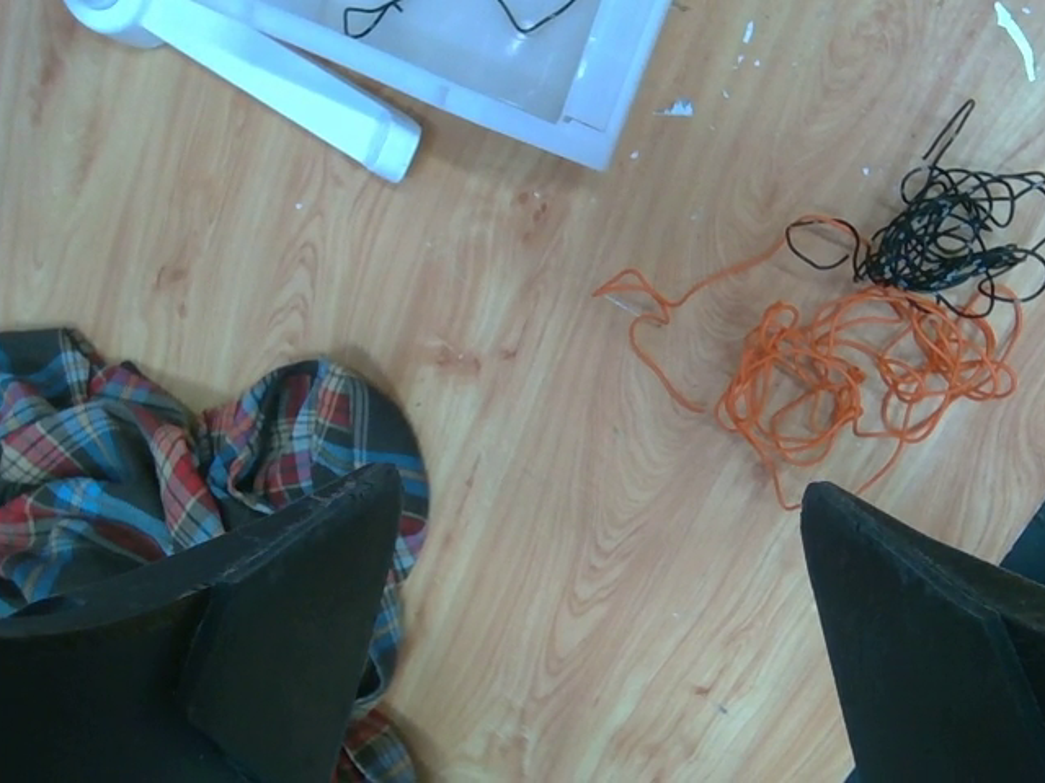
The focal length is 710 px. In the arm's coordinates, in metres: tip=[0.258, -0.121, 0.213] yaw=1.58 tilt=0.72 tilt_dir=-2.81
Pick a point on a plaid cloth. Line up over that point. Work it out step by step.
Plaid cloth: at (67, 480)
Spot straight below the gripper: (717, 360)
Offset right in the picture ~ -0.330 m
Offset up in the picture ~ -0.073 m
Picture right, in the arm's axes = (cos(yaw), sin(yaw)) = (cos(1.58), sin(1.58)) = (-0.009, 1.000)
Picture up, in the arm's axes = (-sin(yaw), cos(yaw)) = (-1.000, -0.009)
Move = offset right * picture right + offset up * picture up = -0.330 * (-0.009, 1.000) + (-0.073) * (-1.000, -0.009) = (0.076, -0.329) m
Target = tip + move = (0.258, -0.121) + (0.076, -0.329) = (0.334, -0.450) m
Length of the move = sqrt(0.076**2 + (-0.329)**2) = 0.338 m
Already lined up (within 0.02 m)? 0.338 >= 0.02, so no
